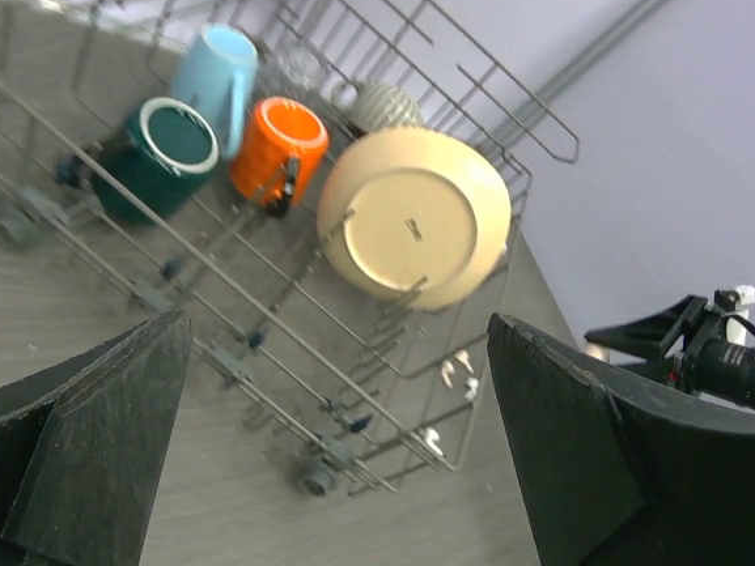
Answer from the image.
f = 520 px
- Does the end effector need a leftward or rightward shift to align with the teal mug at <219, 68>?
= left
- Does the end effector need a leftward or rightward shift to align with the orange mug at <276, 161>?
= left
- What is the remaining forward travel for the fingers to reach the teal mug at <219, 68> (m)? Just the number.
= 0.373
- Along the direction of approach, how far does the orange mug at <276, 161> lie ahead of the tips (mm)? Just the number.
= 317
